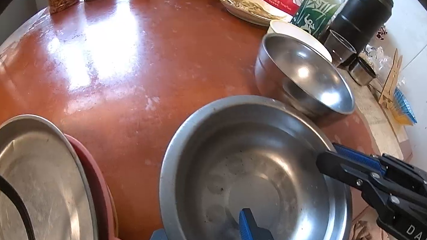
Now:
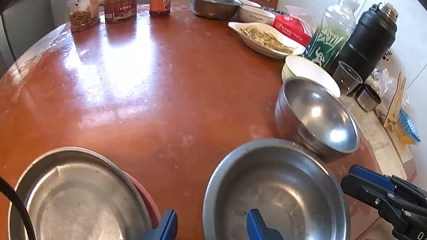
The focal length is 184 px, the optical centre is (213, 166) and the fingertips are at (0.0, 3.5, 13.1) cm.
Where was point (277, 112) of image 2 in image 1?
[258, 70]
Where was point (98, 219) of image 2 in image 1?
[46, 194]
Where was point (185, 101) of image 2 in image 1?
[155, 64]
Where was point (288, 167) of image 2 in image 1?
[271, 130]
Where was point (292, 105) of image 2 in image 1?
[274, 59]
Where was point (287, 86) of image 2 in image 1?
[269, 41]
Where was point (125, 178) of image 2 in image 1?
[67, 142]
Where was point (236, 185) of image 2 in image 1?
[207, 154]
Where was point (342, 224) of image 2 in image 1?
[341, 197]
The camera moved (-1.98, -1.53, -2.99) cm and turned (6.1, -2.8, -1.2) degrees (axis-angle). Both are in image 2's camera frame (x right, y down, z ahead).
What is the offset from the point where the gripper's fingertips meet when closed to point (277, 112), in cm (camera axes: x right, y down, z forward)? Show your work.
In image 1: (258, 70)
Lens distortion: too large to triangulate
Depth ≈ 19.1 cm
Right of the camera ≈ 7.1 cm
Down from the camera ≈ -6.0 cm
From the fingertips = (right, down, depth) - fingertips = (7.1, -6.0, 19.1) - (0.0, 3.5, 13.1) = (7.1, -9.5, 6.0) cm
Between the fingers? no
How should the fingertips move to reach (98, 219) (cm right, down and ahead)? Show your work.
In image 1: (46, 194)
Lens distortion: too large to triangulate
Depth ≈ 11.9 cm
Right of the camera ≈ -9.1 cm
Down from the camera ≈ 4.2 cm
From the fingertips = (right, down, depth) - fingertips = (-9.1, 4.2, 11.9) - (0.0, 3.5, 13.1) = (-9.1, 0.7, -1.2) cm
Between the fingers? no
